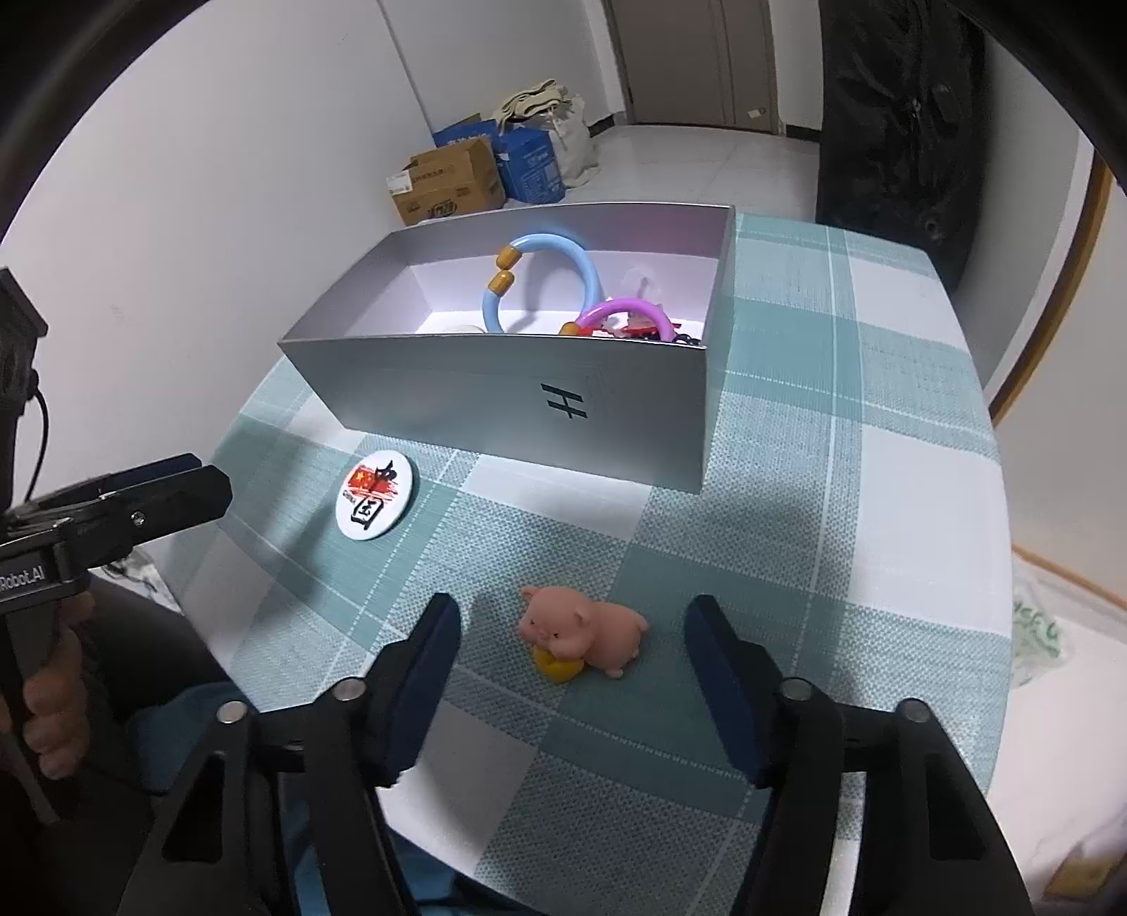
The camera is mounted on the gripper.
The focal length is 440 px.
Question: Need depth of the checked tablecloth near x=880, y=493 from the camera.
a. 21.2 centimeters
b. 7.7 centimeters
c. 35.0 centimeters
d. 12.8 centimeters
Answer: d.

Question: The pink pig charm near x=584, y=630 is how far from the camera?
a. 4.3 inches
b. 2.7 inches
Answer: a.

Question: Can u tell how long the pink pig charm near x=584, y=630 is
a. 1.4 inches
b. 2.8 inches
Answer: a.

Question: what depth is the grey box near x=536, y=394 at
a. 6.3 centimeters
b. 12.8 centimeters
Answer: b.

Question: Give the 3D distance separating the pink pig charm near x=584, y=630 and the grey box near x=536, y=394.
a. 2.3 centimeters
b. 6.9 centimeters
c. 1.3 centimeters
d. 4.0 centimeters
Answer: b.

